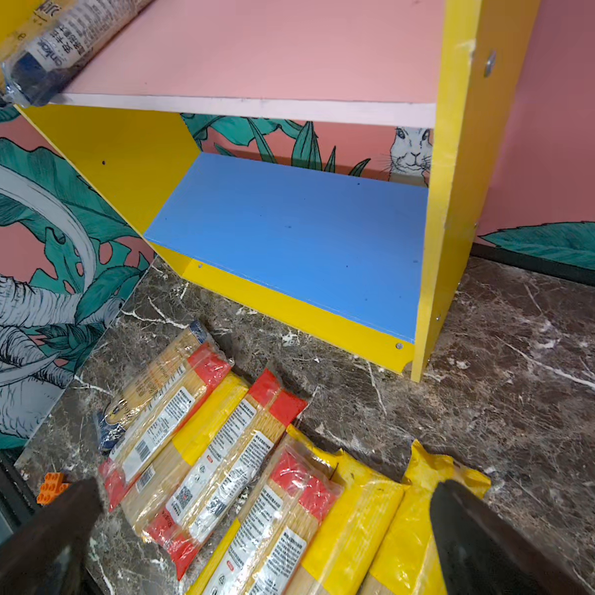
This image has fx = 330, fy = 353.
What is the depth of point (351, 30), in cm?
20.2
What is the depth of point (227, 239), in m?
0.538
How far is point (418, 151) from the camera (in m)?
0.495
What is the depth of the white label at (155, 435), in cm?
51.1
